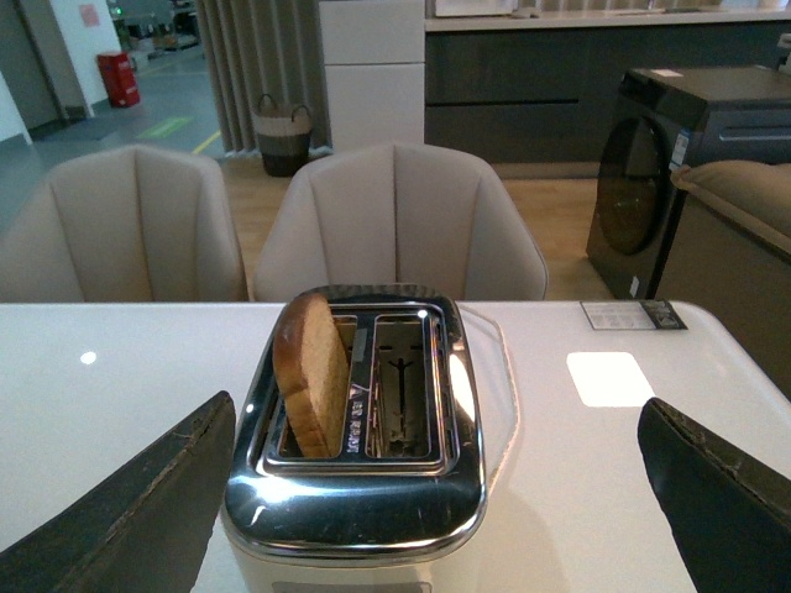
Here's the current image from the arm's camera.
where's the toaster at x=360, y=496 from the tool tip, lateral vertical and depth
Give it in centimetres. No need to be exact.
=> 3 left, 15 down, 10 forward
